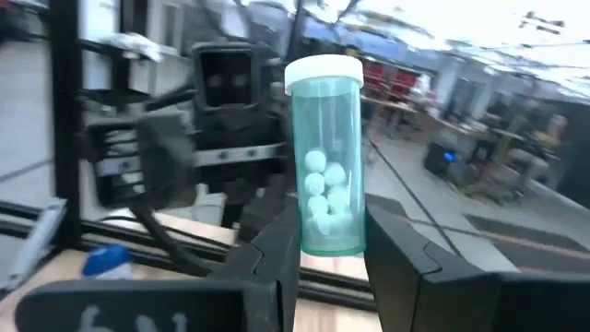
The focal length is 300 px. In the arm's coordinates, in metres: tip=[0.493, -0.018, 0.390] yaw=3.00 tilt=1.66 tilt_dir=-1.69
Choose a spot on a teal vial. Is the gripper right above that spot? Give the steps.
Teal vial: pixel (326, 158)
Where the gripper would land: (327, 218)
Offset right in the image ≈ -0.007 m
Offset up in the image ≈ -0.004 m
Image right, in the arm's axes = (cos(yaw), sin(yaw)) = (cos(3.00), sin(3.00)) = (-0.990, 0.141)
Image up, in the arm's axes = (-sin(yaw), cos(yaw)) = (-0.141, -0.990)
Move = offset right · image right + offset up · image up = -0.007 · (-0.990, 0.141) + (-0.004) · (-0.141, -0.990) = (0.007, 0.003) m
Goal = tip + move = (0.493, -0.018) + (0.007, 0.003) = (0.500, -0.015) m
Length of the move = √(0.007² + 0.003²) = 0.008 m
Lined up (within 0.02 m)? 0.008 < 0.02, so yes
